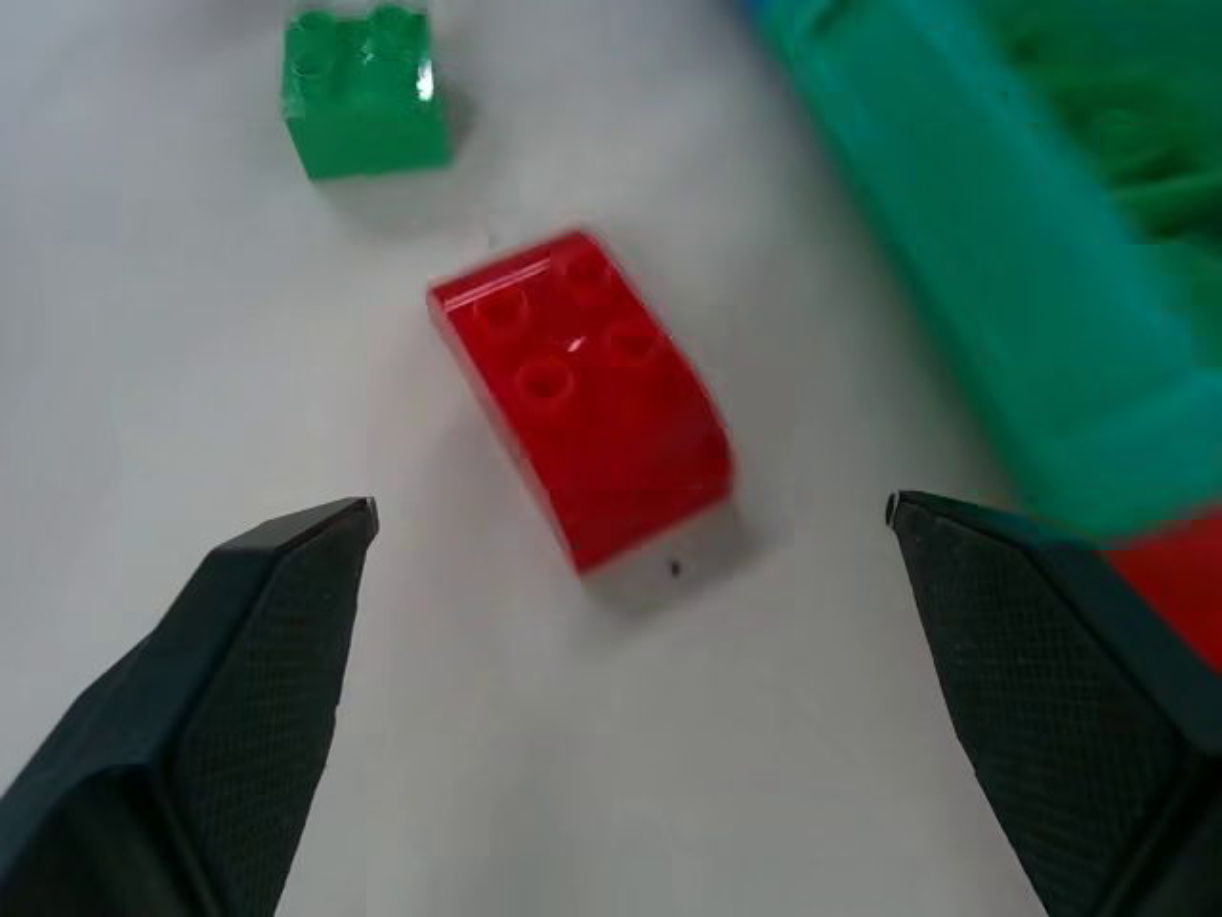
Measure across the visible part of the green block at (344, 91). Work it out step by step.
Actual size ~ 3.3 cm
Opposite edges: (283, 98), (433, 82)
Apparent size = sqrt((433 - 283)**2 + (98 - 82)**2) = 151 px
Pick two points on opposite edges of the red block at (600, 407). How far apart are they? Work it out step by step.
Actual size ~ 5.9 cm
Opposite edges: (513, 254), (667, 525)
Apparent size = sqrt((667 - 513)**2 + (525 - 254)**2) = 312 px
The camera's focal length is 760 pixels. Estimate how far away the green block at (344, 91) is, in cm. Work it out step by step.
Distance from the camera = focal length * actual size / apparent size = 760 * 3.3 / 151 = 16.6 cm
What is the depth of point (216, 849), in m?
0.060
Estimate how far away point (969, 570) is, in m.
0.083
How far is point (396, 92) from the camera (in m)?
0.166
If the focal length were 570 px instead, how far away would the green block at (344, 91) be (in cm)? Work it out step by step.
Distance from the camera = focal length * actual size / apparent size = 570 * 3.3 / 151 = 12.5 cm
